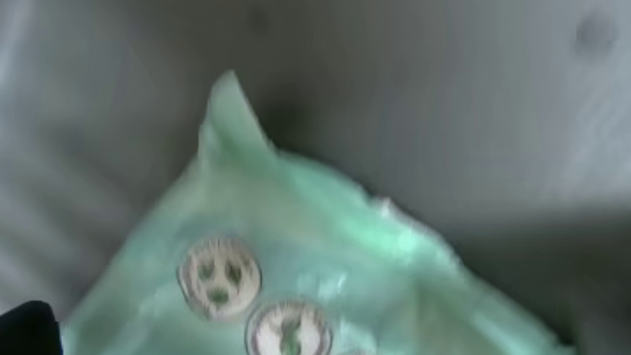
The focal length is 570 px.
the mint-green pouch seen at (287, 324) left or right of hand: left
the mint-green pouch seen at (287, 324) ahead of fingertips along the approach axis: 0.6 centimeters
